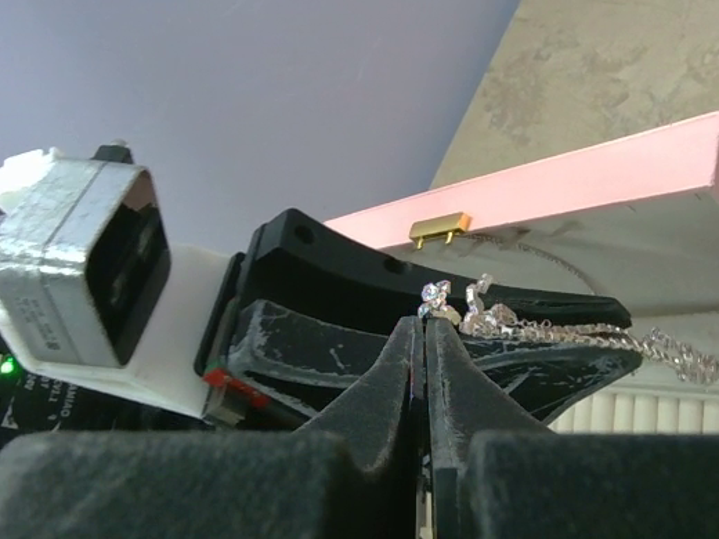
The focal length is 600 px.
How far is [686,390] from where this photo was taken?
1.031 ft

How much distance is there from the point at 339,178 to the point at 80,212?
1.753ft

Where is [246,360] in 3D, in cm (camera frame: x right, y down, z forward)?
(-3.0, 2.4, 16.6)

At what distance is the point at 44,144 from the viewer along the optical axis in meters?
0.556

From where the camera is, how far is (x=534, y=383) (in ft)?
0.608

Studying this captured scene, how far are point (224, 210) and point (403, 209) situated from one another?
1.288 feet

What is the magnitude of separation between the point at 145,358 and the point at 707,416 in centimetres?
28.3

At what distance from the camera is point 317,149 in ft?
2.157

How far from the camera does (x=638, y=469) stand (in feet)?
0.103

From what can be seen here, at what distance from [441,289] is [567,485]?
0.166 metres

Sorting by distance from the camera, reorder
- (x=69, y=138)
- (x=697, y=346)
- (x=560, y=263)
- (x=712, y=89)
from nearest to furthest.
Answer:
(x=560, y=263) → (x=697, y=346) → (x=712, y=89) → (x=69, y=138)

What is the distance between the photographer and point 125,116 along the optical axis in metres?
0.575

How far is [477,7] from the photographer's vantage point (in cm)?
67.0

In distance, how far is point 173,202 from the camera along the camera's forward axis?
616mm

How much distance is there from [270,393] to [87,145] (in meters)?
0.475

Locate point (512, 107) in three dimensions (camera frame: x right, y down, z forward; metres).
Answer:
(0.160, -0.170, 0.613)

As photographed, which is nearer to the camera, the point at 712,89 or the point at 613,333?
the point at 613,333

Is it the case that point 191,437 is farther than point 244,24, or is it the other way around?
point 244,24

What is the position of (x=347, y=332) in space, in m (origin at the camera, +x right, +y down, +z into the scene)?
(-0.003, 0.019, 0.180)

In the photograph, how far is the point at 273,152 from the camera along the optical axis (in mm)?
640

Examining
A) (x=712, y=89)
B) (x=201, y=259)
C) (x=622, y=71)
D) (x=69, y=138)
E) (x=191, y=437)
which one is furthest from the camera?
(x=69, y=138)

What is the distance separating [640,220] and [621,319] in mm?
35

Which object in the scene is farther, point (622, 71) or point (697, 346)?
point (622, 71)
